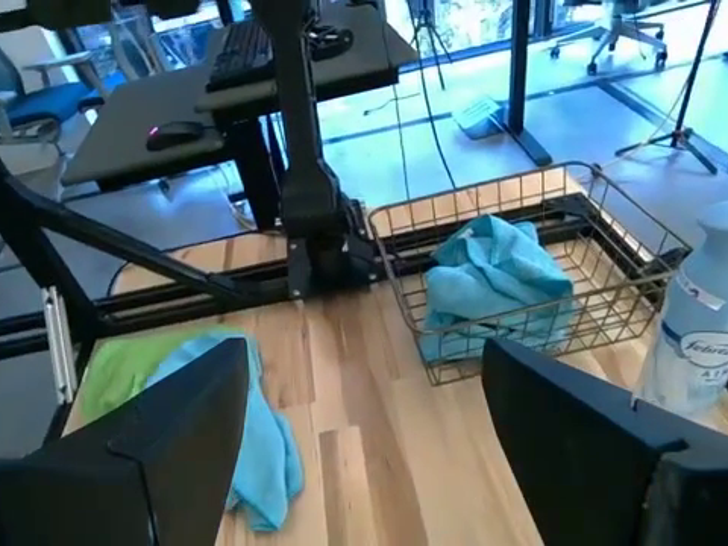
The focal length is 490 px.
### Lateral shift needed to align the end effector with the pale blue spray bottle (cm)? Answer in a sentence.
Measured sideways from the fingers, the position of the pale blue spray bottle is 27.7 centimeters right.

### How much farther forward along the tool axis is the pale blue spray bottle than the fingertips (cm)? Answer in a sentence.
Along the gripper's pointing direction, the pale blue spray bottle lies ahead of the fingertips by 22.3 centimeters.

